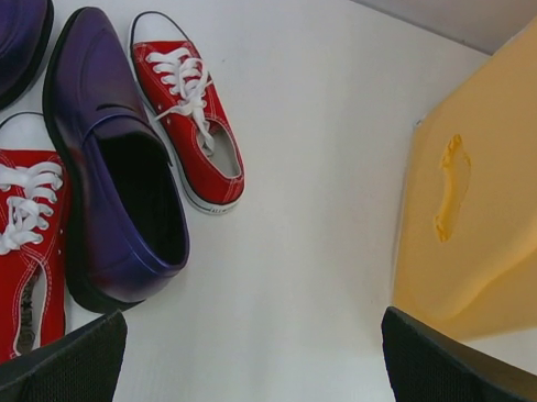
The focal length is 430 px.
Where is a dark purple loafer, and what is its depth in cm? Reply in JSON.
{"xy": [128, 246], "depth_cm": 33.1}
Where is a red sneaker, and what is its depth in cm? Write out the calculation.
Pixel: (174, 79)
Opposite edges: (162, 122), (217, 97)
Apparent span = sqrt((217 - 162)^2 + (122 - 97)^2) = 60 px
Real span: about 6.7 cm
Depth = focal length * real span / apparent span = 430 * 6.7 / 60 = 48.0 cm
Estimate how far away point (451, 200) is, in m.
0.48
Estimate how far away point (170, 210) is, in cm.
38.2
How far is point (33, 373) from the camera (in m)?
0.09
